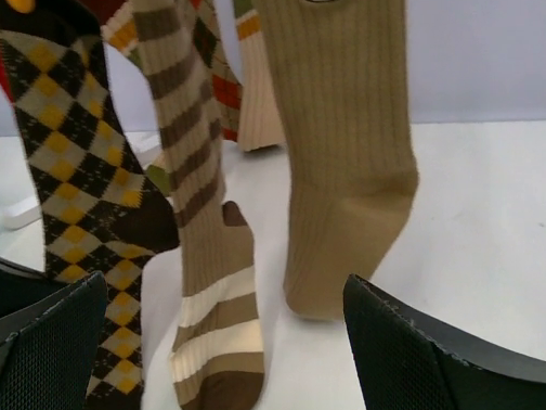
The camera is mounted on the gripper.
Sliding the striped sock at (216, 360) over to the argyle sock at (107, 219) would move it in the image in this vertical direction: up.
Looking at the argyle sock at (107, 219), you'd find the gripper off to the right in this shot.
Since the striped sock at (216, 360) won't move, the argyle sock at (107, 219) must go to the right in the image to meet it.
